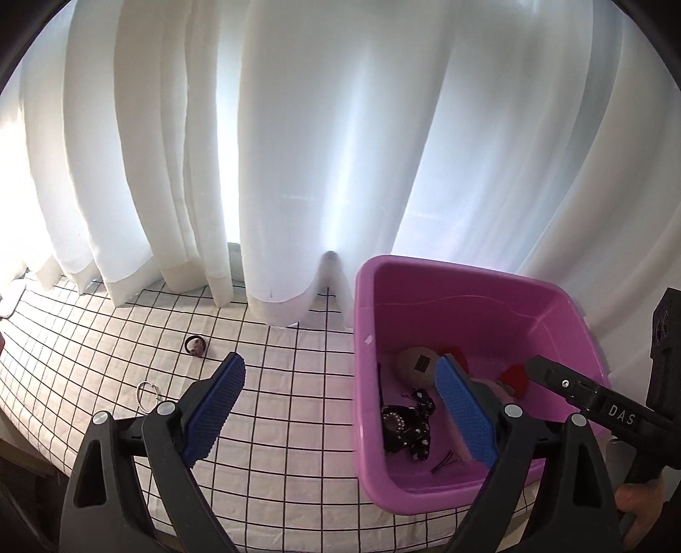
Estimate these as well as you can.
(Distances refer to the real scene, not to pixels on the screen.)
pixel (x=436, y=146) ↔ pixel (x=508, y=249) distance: 17.2 centimetres
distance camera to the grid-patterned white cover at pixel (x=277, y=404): 33.3 centimetres
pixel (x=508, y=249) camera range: 30.8 centimetres
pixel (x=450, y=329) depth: 36.7 centimetres
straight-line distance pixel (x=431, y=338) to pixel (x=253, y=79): 40.4 centimetres
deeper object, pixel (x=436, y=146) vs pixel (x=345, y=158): Pixel (x=345, y=158)
